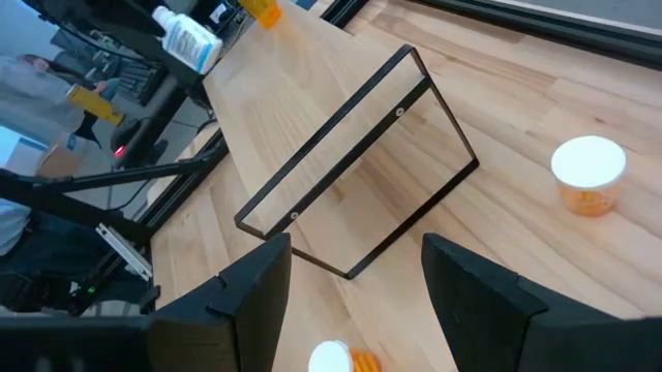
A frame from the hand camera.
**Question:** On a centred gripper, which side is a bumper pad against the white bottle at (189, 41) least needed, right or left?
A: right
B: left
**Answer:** A: right

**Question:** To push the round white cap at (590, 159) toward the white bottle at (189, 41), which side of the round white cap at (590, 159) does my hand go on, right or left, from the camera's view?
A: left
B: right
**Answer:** B: right

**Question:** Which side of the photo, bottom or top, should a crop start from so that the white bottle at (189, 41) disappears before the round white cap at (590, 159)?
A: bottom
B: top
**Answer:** B: top

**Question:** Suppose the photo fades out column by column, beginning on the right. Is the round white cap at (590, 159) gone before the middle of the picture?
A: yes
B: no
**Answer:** A: yes

